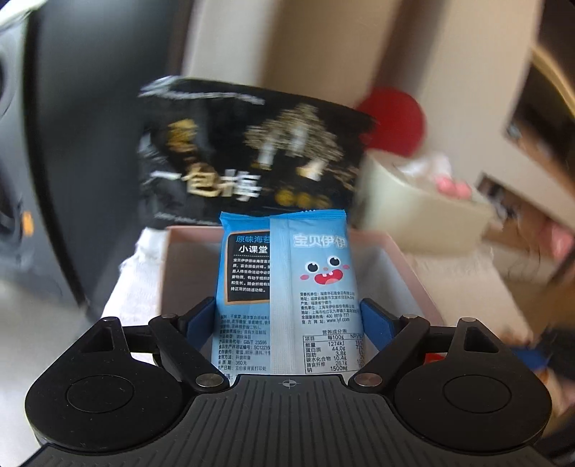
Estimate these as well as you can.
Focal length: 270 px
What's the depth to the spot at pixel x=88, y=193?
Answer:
42.5 cm
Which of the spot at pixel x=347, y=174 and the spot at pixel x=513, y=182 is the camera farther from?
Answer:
The spot at pixel x=513, y=182
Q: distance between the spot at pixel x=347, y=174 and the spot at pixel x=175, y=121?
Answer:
19.1 cm
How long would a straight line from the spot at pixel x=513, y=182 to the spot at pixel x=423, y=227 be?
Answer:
114.1 cm
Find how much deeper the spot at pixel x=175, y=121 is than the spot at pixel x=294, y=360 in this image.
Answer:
11.3 cm
